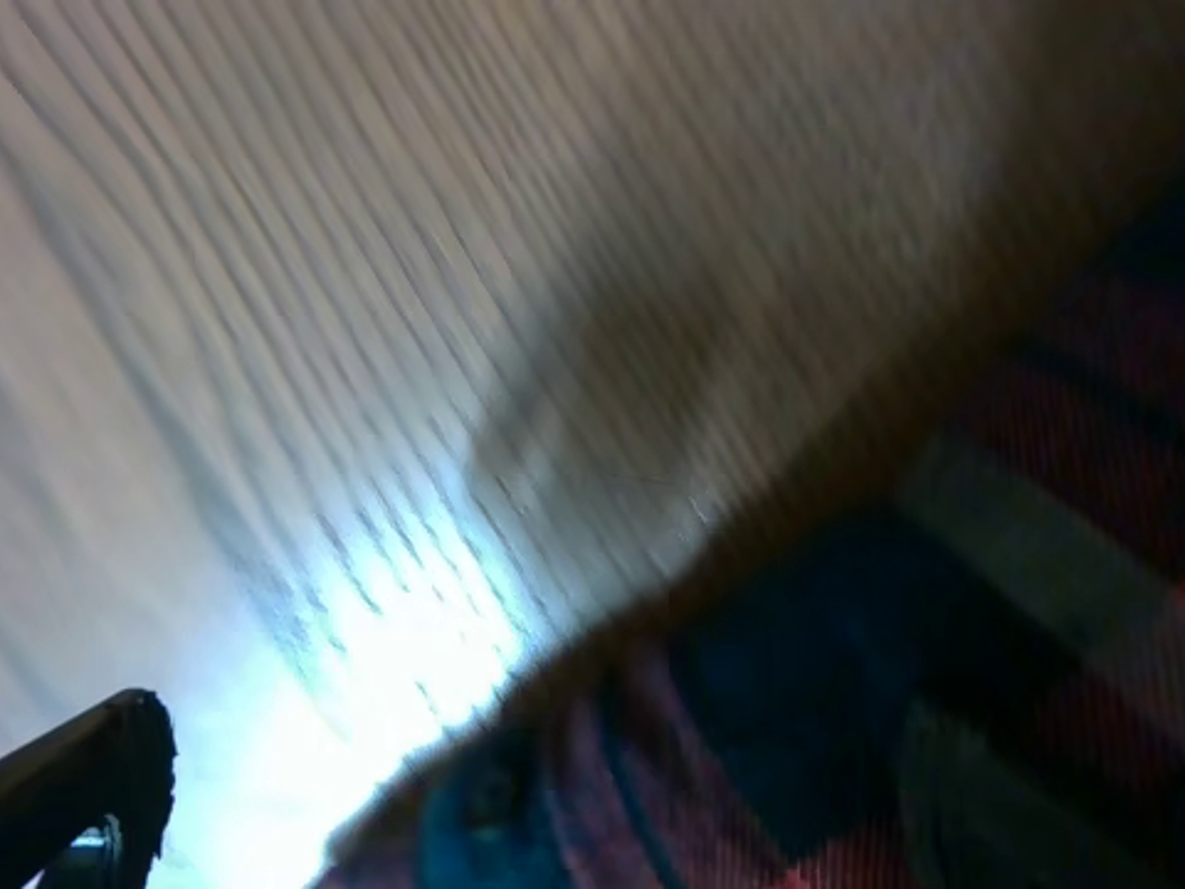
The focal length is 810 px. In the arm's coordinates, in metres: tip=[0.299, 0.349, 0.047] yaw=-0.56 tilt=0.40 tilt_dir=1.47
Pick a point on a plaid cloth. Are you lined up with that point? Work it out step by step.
Plaid cloth: at (1057, 601)
Spot straight below the gripper: (568, 594)
Gap right in the image ≈ 0.063 m
Gap up in the image ≈ 0.016 m
Image right, in the arm's axes = (cos(yaw), sin(yaw)) = (cos(-0.56), sin(-0.56)) = (0.847, -0.531)
Image up, in the arm's axes = (-sin(yaw), cos(yaw)) = (0.531, 0.847)
Move = gap right × image right + gap up × image up = 0.063 × (0.847, -0.531) + 0.016 × (0.531, 0.847) = (0.062, -0.020) m
Target = tip + move = (0.299, 0.349) + (0.062, -0.020) = (0.361, 0.329) m
Distance to move = √(0.062² + (-0.020)²) = 0.065 m
Lined up (within 0.02 m)? 0.065 ≥ 0.02, so no
